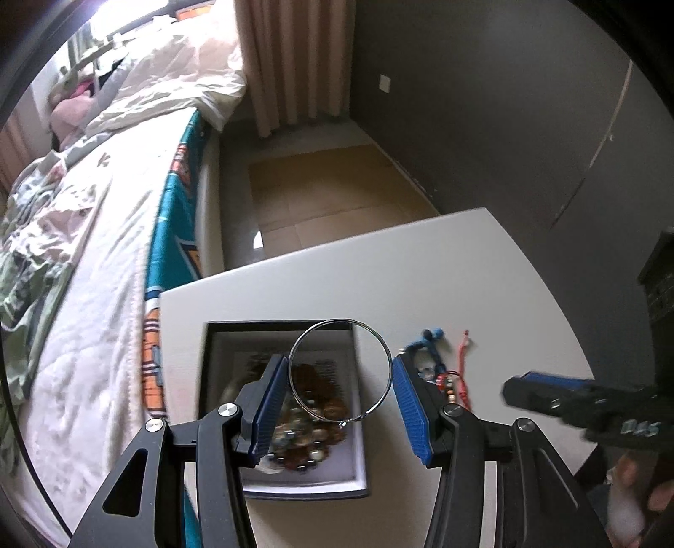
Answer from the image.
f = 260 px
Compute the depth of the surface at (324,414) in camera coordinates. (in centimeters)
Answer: approx. 16.5 cm
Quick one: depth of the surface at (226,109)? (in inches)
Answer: approx. 29.9 in
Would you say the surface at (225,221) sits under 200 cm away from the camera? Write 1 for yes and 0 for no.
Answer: 1
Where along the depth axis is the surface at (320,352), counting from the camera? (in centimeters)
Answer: approx. 18.5 cm
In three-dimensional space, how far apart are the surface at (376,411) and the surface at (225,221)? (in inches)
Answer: approx. 36.6 in
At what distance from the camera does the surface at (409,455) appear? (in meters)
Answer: approx. 0.172 m
